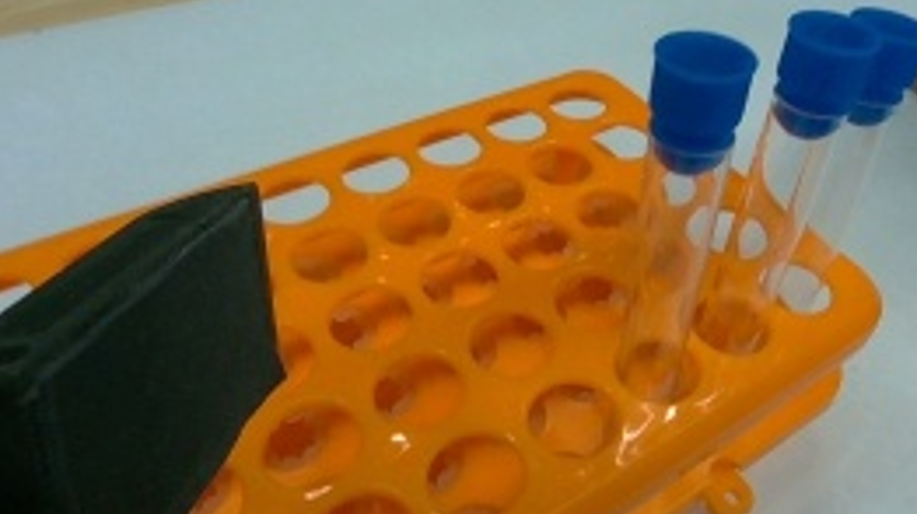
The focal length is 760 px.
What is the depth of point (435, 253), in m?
0.18
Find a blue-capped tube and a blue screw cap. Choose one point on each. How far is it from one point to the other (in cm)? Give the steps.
Blue-capped tube: pixel (701, 61), depth ≈ 12.2 cm
Blue screw cap: pixel (831, 47), depth ≈ 12.9 cm
Gap in the image plane ≈ 2.4 cm
Depth gap = 12.9 - 12.2 = 0.7 cm
Total distance = √(gap in the image plane² + depth gap²) = √(2.4² + 0.7²) = 2.5 cm
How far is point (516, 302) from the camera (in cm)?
17.5
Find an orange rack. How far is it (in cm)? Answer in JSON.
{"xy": [453, 470], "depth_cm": 14.6}
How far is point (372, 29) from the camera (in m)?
0.35
